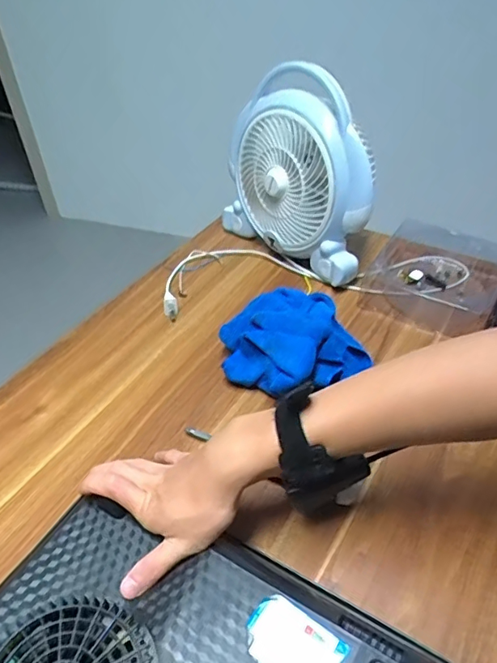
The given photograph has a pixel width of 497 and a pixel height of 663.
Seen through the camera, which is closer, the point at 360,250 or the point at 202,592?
the point at 202,592

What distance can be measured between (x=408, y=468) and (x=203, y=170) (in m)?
1.571

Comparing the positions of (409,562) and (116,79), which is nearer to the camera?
(409,562)

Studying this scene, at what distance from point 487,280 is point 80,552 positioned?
643mm

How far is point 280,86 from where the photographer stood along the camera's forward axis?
0.708 metres

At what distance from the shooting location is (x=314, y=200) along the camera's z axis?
69.1 centimetres

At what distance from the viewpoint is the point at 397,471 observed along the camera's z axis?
481 millimetres

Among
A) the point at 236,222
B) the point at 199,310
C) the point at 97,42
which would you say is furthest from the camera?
the point at 97,42

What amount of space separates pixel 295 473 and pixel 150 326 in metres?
0.370

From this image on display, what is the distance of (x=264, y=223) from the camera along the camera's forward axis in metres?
0.773

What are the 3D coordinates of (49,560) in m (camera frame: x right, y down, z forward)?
(-0.162, 0.186, 0.409)

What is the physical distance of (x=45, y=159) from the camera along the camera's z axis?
2402 millimetres

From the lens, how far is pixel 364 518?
455mm

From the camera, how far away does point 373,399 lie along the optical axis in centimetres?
33.9

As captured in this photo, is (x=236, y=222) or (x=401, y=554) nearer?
(x=401, y=554)

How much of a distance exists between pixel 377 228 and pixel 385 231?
0.057ft

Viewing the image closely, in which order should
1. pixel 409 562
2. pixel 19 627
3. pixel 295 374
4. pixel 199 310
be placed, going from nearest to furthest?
pixel 19 627 < pixel 409 562 < pixel 295 374 < pixel 199 310

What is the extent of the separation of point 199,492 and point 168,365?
0.261 metres

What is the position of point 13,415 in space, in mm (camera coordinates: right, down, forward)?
(-265, 95, 568)

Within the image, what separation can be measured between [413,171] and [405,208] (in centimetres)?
9.1

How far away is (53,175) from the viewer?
2.440m

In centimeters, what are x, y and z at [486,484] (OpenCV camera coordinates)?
(22.6, 14.5, 47.7)

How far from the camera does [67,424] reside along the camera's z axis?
559mm
